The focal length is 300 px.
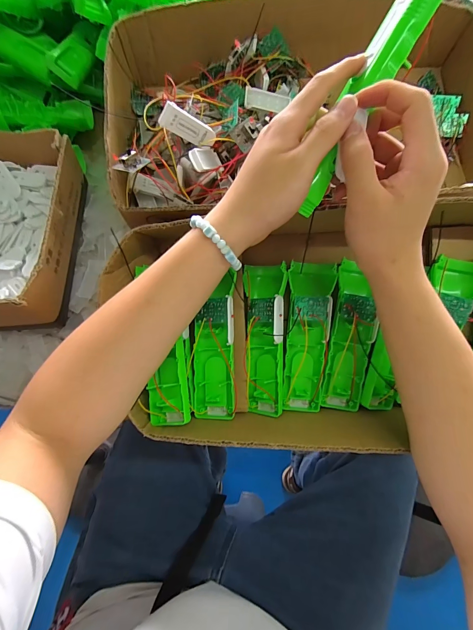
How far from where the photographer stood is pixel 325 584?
1.360 ft

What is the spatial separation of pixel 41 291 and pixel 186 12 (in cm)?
34.9

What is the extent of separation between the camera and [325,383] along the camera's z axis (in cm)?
33.0

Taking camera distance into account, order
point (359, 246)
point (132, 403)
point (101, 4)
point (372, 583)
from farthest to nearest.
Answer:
1. point (372, 583)
2. point (101, 4)
3. point (132, 403)
4. point (359, 246)

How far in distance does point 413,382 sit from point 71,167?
0.412 m

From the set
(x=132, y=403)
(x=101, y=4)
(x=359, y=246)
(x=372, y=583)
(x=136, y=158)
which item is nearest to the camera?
(x=359, y=246)

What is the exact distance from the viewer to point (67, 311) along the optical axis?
34.4 centimetres

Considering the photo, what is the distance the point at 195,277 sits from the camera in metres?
0.236

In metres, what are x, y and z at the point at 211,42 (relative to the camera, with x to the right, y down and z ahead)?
(-0.030, -0.335, 0.373)

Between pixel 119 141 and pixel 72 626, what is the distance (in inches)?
22.96

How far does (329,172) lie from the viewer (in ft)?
0.779

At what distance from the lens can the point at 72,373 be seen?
232 millimetres

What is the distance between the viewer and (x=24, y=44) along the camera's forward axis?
0.399m

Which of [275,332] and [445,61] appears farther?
[445,61]

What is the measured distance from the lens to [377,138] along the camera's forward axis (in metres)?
0.239

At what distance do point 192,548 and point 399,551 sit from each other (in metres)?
0.317

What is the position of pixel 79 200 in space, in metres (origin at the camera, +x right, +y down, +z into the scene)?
(-0.192, -0.140, 0.370)

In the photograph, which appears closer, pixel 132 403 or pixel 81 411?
pixel 81 411

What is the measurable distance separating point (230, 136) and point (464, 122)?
29.2 cm

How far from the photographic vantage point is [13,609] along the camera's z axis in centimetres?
17.1

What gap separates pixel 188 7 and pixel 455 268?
0.407 metres

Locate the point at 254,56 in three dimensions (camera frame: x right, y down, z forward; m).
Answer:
(0.020, -0.293, 0.343)

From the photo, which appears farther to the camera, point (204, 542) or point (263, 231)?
point (204, 542)
